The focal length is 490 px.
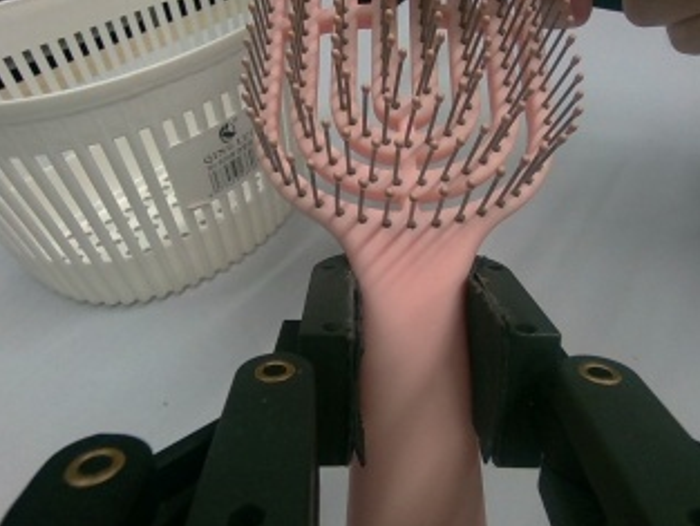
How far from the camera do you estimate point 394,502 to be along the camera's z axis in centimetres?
8.8

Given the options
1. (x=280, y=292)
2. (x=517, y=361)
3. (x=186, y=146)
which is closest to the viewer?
(x=517, y=361)

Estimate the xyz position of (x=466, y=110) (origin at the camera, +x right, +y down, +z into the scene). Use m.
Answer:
(0.022, -0.028, 0.090)

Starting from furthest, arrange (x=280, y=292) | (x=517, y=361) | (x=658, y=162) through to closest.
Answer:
(x=658, y=162)
(x=280, y=292)
(x=517, y=361)

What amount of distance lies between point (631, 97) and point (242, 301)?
0.984 ft

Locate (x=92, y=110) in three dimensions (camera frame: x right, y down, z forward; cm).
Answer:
(-8.0, -4.7, 15.3)

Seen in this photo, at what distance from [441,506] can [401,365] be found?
0.086 feet

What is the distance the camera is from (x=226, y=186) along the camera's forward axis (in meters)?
0.200

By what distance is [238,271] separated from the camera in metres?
0.233

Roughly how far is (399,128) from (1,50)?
0.952 ft

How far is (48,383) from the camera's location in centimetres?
19.6

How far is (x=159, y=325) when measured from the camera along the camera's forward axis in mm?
213

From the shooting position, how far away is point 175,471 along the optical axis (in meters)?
0.065

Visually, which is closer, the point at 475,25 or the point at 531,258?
the point at 475,25

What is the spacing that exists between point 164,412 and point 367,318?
0.412ft

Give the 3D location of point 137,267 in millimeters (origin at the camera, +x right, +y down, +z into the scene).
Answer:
(-87, 2, 201)

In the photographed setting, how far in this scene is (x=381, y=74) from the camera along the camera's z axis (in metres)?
0.094

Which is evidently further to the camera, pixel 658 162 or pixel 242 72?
pixel 658 162

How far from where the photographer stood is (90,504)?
5.2 cm

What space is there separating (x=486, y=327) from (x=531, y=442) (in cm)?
2.0

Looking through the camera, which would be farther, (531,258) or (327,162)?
(531,258)

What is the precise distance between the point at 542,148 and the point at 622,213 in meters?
0.194

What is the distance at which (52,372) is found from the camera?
0.655 ft
